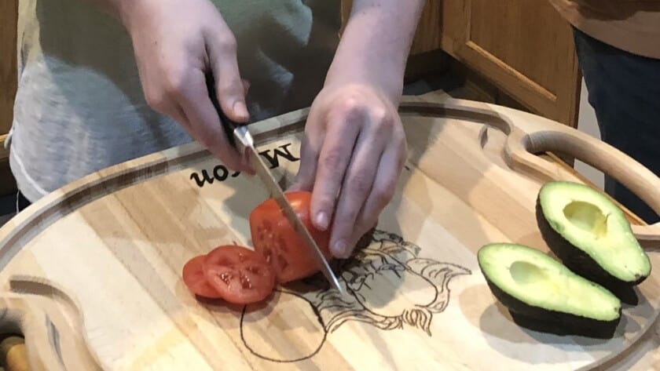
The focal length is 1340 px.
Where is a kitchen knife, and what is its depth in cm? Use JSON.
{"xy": [269, 183], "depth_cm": 97.2}
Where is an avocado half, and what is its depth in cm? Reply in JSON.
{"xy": [548, 292], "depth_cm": 92.2}
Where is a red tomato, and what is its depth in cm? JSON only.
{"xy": [286, 238], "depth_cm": 95.9}
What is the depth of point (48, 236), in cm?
101.9
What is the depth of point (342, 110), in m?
0.977
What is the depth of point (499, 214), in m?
1.041
